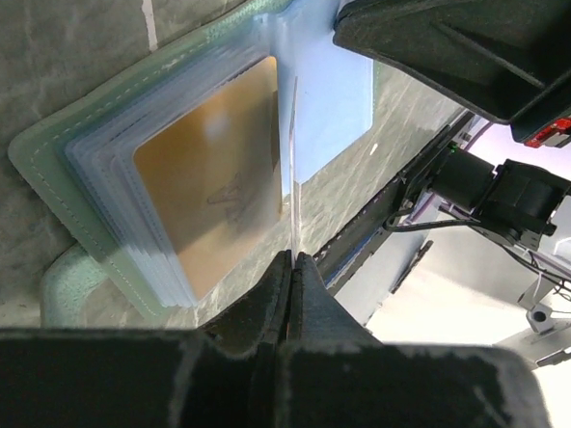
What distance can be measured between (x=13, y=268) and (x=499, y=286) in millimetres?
1116

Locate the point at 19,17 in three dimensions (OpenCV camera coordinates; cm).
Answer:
(-5.2, -3.8, 8.4)

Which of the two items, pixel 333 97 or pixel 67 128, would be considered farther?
pixel 333 97

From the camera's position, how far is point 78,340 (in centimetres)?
3.5

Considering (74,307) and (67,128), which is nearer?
(67,128)

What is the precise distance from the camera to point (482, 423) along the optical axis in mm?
29

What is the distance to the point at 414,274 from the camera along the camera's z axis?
1.135m

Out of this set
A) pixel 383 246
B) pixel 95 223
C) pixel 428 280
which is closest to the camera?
pixel 95 223

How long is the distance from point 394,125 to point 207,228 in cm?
21.0

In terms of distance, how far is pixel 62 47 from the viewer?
3.66 inches

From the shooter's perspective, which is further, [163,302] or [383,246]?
[383,246]

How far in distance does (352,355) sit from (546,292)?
38.96 inches

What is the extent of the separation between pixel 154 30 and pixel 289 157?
84mm

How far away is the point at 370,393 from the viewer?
31 mm

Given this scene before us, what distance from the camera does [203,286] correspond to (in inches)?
6.60

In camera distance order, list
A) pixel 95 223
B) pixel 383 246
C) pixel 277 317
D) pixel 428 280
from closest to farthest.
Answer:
pixel 277 317
pixel 95 223
pixel 383 246
pixel 428 280

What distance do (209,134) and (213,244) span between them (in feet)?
0.161

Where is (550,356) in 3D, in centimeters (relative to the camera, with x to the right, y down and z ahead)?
(47.5, 25.5, 71.0)

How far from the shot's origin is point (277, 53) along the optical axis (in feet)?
0.458

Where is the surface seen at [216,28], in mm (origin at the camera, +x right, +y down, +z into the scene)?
(-20, -53, 121)

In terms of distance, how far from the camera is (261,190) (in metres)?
0.165

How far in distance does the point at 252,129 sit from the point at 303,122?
0.143ft

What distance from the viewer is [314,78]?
0.166 meters
